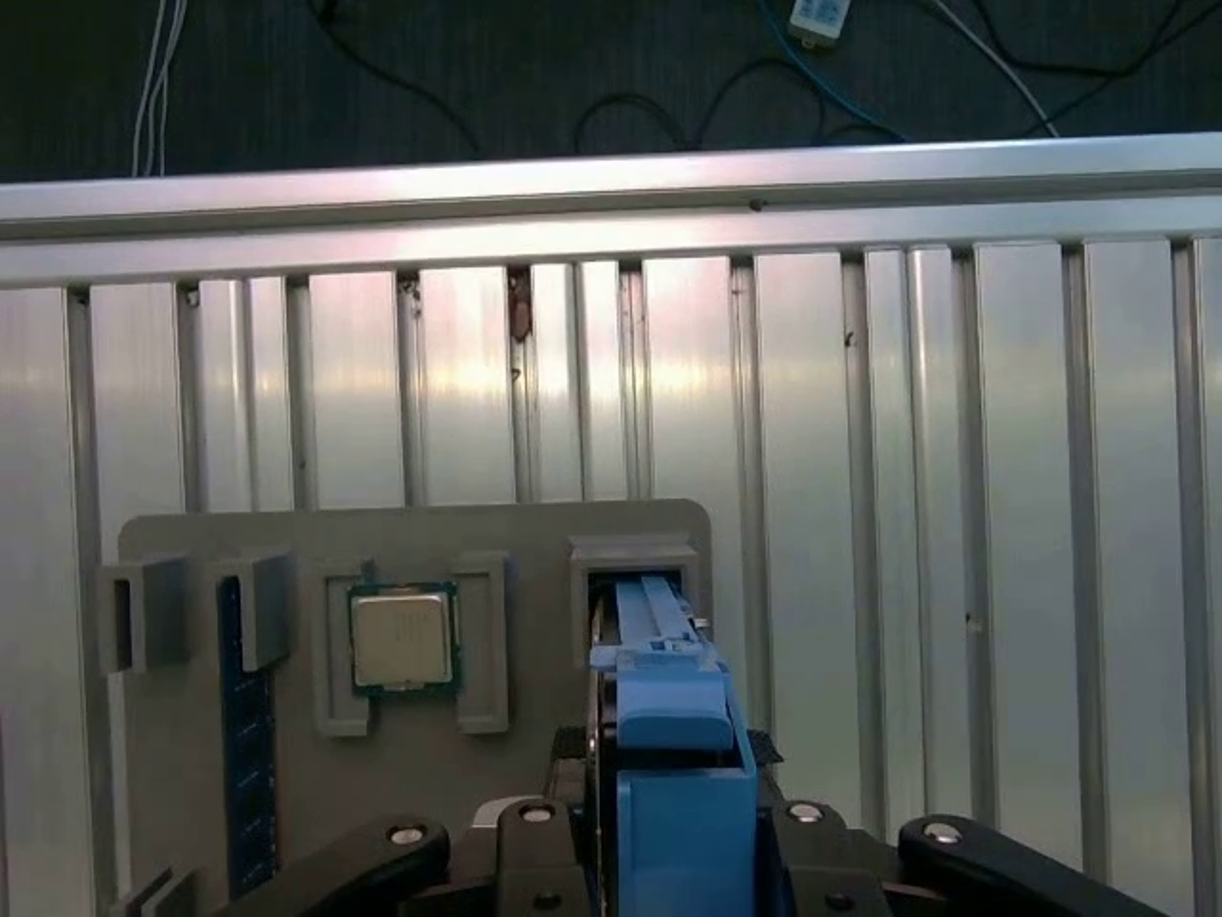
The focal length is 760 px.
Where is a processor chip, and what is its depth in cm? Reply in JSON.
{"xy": [401, 621], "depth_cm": 25.1}
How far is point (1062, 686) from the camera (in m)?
0.271
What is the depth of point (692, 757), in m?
0.121
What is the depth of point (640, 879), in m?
0.114
